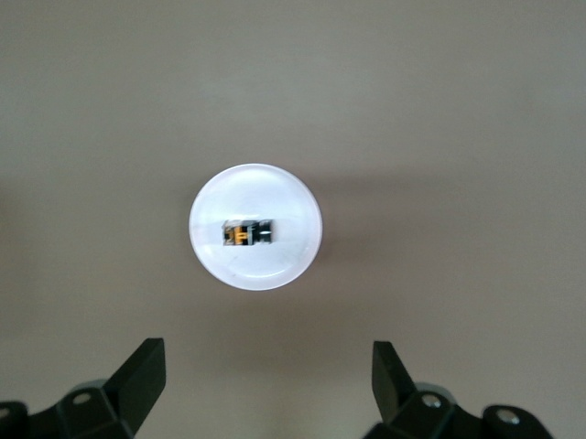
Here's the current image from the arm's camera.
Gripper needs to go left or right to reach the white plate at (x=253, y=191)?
left
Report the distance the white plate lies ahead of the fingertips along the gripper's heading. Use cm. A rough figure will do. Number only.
34
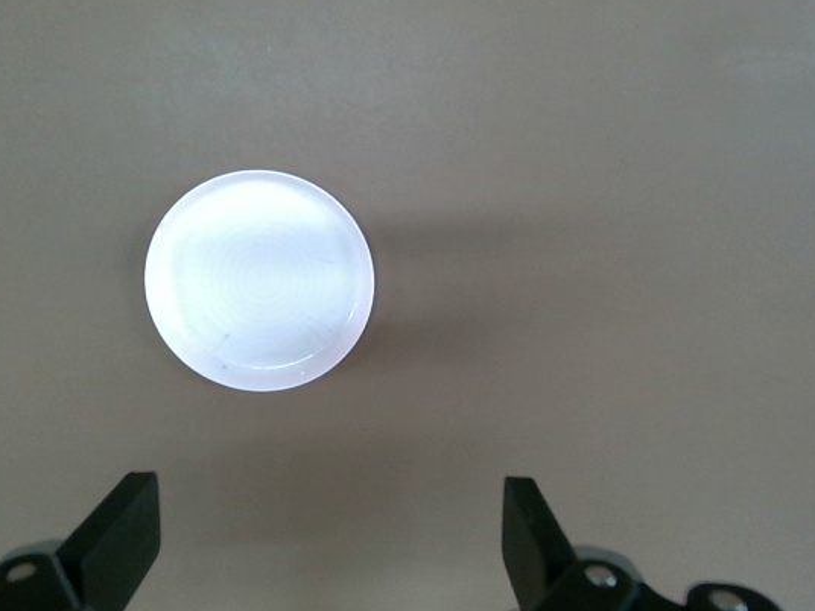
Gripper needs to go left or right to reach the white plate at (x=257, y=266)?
left
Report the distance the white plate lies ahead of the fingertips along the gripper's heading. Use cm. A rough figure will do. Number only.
33
